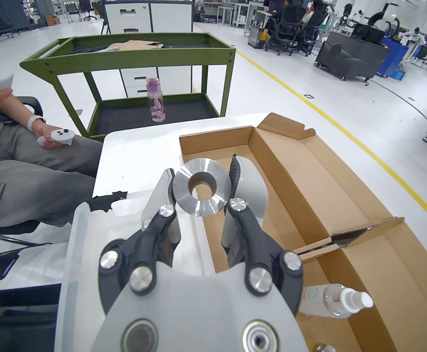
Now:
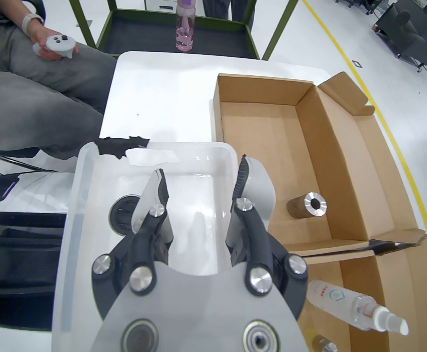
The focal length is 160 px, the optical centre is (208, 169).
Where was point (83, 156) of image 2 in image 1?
[78, 215]
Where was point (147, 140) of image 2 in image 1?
[126, 193]
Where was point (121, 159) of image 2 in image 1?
[108, 212]
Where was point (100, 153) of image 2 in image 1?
[91, 210]
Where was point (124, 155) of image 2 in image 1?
[110, 208]
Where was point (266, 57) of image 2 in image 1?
[223, 114]
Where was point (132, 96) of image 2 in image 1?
[117, 164]
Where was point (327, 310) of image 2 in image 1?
[313, 313]
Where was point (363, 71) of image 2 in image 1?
[316, 100]
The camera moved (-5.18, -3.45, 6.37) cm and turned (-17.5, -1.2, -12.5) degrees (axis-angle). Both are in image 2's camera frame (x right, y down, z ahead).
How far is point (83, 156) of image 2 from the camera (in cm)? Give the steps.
Match in image 1: (78, 215)
Lens distortion: too large to triangulate
Depth ≈ 19.0 cm
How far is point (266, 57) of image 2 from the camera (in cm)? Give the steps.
Match in image 1: (223, 114)
Lens distortion: too large to triangulate
Depth ≈ 58.5 cm
